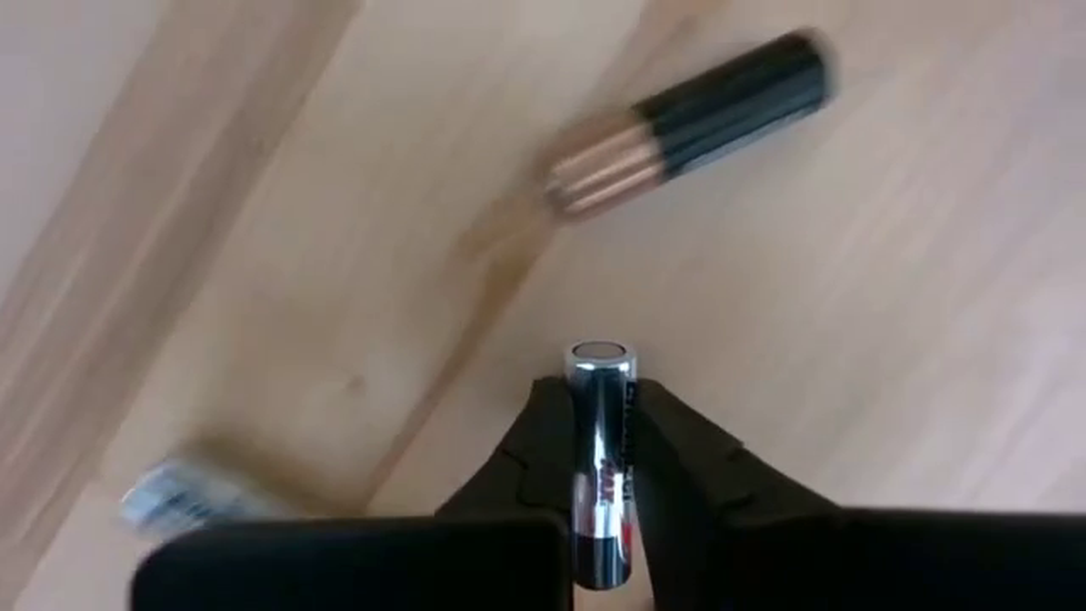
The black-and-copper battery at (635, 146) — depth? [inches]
It's roughly 3.2 in from the lens.

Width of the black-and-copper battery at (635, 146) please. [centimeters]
Something like 1.2 cm.

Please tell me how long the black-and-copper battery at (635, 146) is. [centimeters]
Maybe 4.7 cm.

